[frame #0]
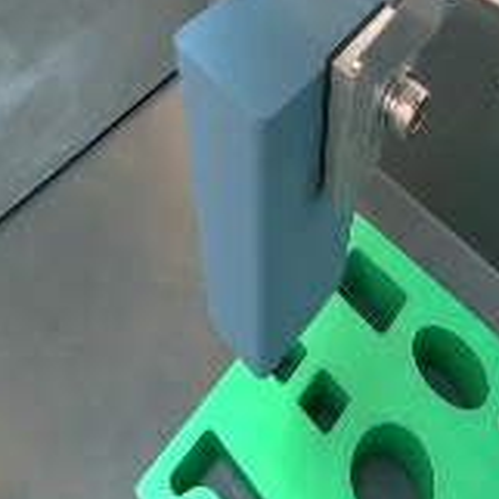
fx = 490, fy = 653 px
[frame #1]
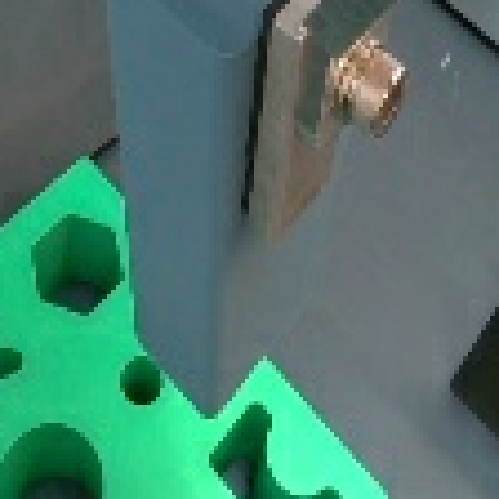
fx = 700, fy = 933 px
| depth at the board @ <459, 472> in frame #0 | 302 millimeters |
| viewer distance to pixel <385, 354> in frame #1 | 453 millimeters |
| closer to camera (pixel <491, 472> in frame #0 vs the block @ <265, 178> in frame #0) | The block @ <265, 178> in frame #0 |
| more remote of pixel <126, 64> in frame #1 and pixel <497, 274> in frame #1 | Pixel <497, 274> in frame #1 |
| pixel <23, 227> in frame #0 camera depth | 490 millimeters |
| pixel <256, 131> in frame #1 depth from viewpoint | 127 millimeters |
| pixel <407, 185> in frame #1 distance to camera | 524 millimeters |
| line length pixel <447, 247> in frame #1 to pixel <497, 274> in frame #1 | 35 millimeters |
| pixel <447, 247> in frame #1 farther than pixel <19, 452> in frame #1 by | 163 millimeters |
